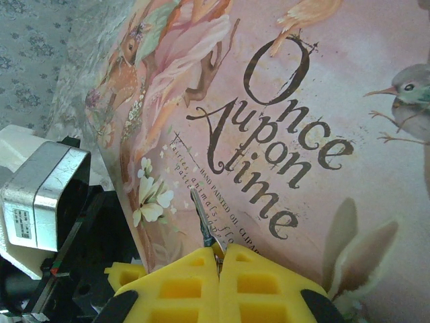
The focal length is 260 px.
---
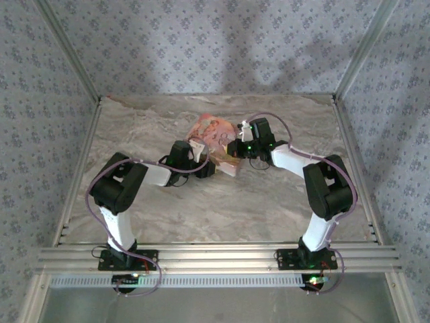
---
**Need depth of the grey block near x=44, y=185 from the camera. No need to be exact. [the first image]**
approximately 12 cm

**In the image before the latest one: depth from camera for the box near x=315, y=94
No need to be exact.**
approximately 8 cm

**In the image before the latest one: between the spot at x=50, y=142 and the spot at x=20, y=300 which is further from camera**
the spot at x=20, y=300

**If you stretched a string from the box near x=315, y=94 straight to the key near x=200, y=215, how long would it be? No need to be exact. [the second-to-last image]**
approximately 6 cm

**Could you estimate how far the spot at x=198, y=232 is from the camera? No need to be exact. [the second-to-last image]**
approximately 11 cm

